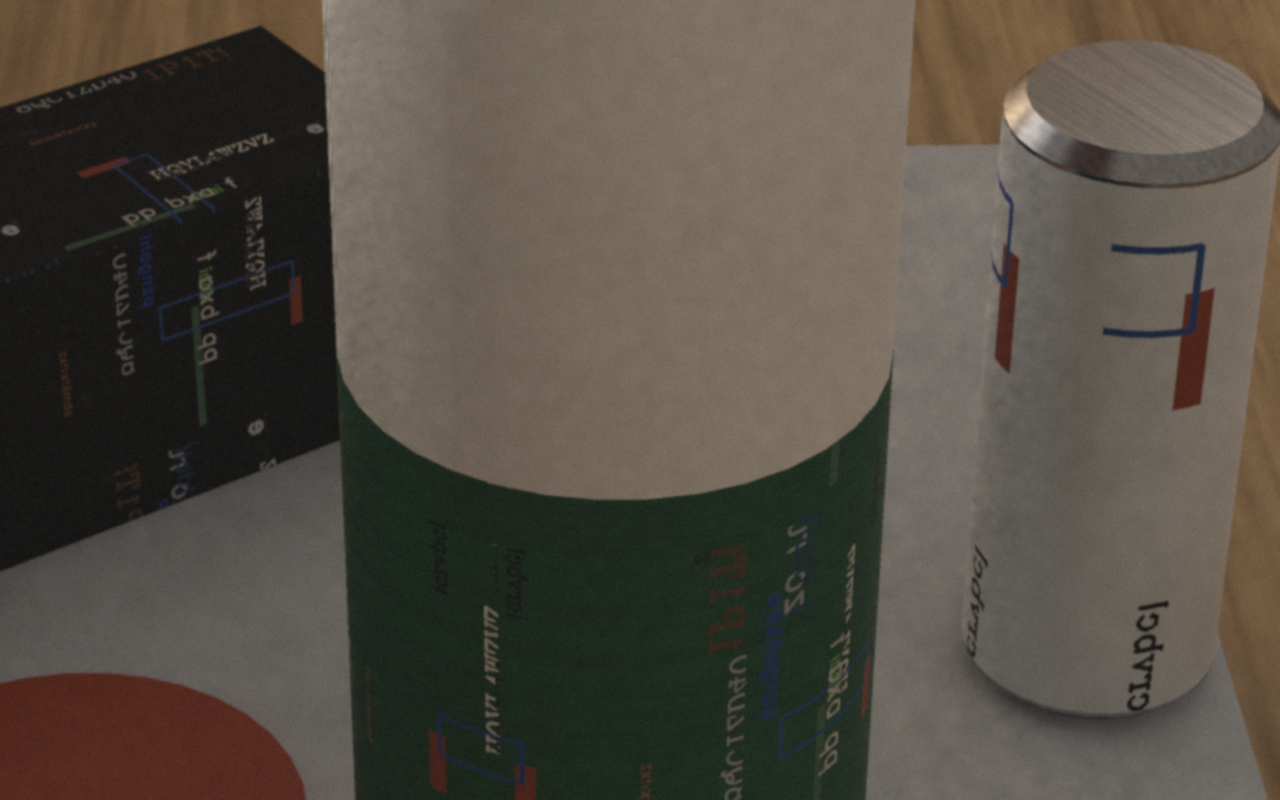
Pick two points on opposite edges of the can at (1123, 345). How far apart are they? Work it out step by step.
Actual size ≈ 13.9 cm
Edge pixels: (1094, 719), (1148, 41)
Apparent size = √((1148 − 1094)² + (719 − 41)²) = 680 px
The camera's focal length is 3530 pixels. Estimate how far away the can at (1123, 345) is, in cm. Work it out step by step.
Distance from the camera = focal length × actual size / apparent size = 3530 × 13.9 / 680 = 72.2 cm
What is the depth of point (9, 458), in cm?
75.1
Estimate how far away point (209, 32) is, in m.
0.976
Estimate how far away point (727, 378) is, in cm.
51.5
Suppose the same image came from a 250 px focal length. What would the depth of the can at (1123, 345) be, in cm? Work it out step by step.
Distance from the camera = focal length × actual size / apparent size = 250 × 13.9 / 680 = 5.1 cm
